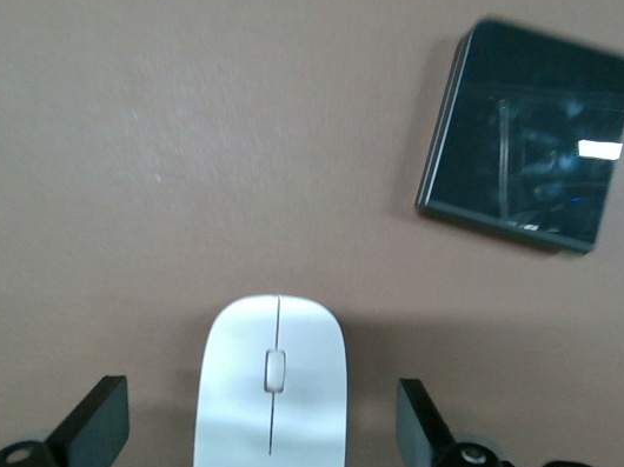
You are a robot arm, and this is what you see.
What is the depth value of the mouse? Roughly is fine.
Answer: 17 cm
